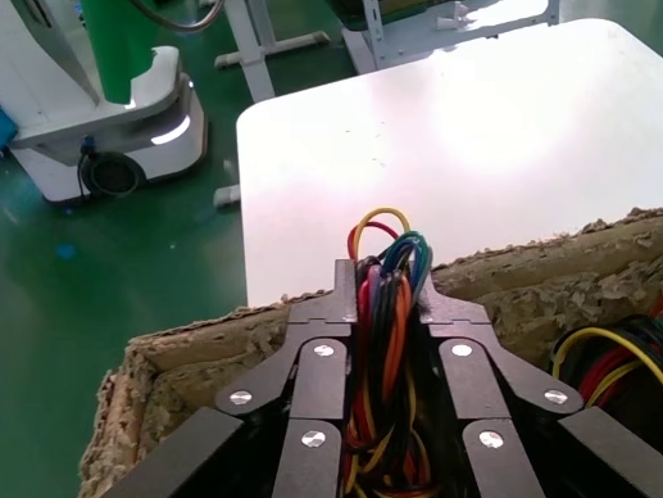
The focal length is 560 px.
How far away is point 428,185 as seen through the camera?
0.66 m

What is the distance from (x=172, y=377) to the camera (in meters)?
0.19

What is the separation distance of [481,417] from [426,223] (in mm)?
533

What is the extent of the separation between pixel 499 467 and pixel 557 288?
12.4 cm

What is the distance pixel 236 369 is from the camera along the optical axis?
0.641ft

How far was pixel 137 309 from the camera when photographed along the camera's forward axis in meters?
1.61

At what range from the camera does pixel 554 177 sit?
2.007 feet

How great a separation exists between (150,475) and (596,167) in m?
0.63

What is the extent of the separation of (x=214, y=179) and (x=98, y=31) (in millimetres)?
727

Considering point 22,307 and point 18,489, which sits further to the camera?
point 22,307

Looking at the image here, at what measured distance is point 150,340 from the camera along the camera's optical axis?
18.9cm

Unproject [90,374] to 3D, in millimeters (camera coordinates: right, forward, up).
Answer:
(-643, 1491, -335)

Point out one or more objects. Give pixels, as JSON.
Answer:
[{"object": "power supply", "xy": [386, 294]}]

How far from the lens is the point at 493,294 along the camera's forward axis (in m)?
0.19

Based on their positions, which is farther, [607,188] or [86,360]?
[86,360]

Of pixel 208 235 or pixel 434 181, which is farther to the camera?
pixel 208 235

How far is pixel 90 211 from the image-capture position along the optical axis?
2042mm

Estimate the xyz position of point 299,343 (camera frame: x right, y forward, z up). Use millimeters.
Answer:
(-7, 117, -20)
